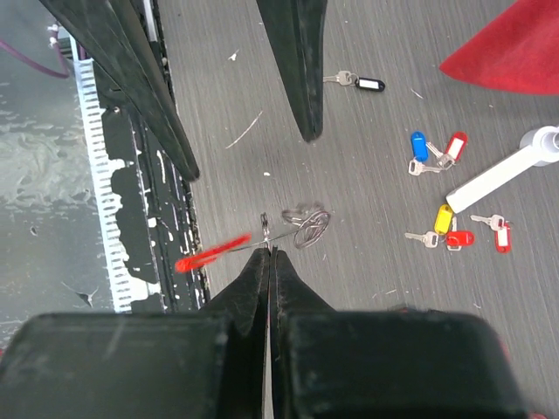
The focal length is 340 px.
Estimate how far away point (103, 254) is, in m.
0.491
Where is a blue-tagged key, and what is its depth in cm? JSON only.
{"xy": [417, 137], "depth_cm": 52.7}
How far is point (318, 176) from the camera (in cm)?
51.8
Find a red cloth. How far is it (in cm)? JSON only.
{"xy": [513, 56], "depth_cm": 36.0}
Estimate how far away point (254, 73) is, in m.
0.523
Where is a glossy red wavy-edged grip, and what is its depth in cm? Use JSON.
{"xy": [238, 242], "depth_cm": 50.4}
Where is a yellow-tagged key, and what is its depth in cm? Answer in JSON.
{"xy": [445, 214], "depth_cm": 52.0}
